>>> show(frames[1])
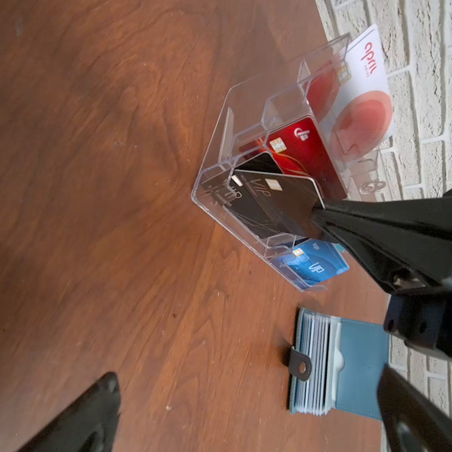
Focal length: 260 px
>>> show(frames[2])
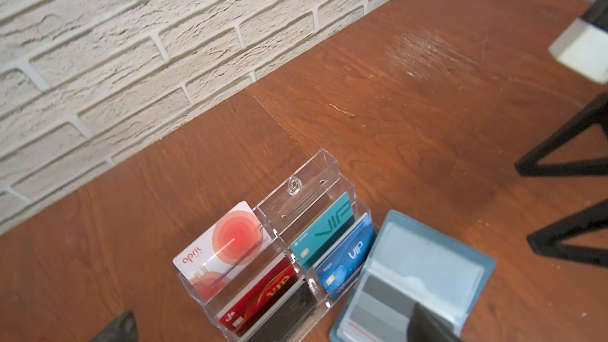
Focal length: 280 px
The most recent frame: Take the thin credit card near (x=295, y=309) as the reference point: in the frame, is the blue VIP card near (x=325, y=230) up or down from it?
Up.

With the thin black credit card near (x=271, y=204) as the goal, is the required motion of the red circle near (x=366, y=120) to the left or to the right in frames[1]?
Left.

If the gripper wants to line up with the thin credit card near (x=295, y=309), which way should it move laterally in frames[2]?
Right.

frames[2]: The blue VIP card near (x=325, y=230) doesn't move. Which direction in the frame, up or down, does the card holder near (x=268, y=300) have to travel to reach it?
Up.

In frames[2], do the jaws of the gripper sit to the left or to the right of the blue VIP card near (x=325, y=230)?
Left.

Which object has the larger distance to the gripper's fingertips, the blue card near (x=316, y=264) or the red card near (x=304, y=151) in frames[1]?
The blue card.

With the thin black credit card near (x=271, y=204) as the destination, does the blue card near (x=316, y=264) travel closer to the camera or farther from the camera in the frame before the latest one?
Closer.

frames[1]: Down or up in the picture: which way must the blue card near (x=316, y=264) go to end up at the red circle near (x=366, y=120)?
Up.

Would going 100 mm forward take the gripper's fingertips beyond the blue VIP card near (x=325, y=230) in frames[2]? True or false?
False.

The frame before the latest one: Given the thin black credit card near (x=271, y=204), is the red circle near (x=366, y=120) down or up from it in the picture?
Up.

